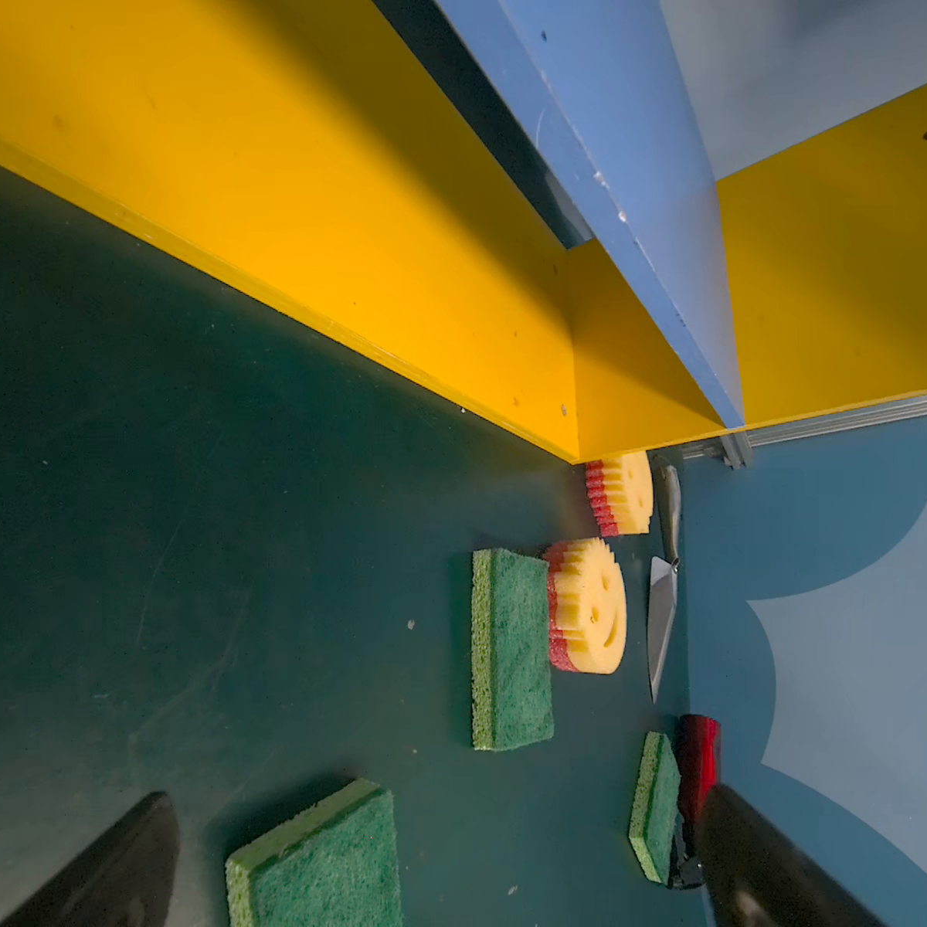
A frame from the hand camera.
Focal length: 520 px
Should a person facing the camera turn right to look at the green sponge seen at (x=317, y=874)?
yes
Which side edge, right or left, could the green sponge seen at (x=317, y=874) reach only after the longer sideways trip?
right
Towing the orange-topped sponge seen at (x=620, y=484) and the green sponge seen at (x=317, y=874) away from the lens together, is the green sponge seen at (x=317, y=874) the trailing one?
yes
When handing tools across in bottom-to-top image order, which of the orange-topped sponge seen at (x=620, y=484) or the green sponge seen at (x=317, y=874) passes over last?
the orange-topped sponge
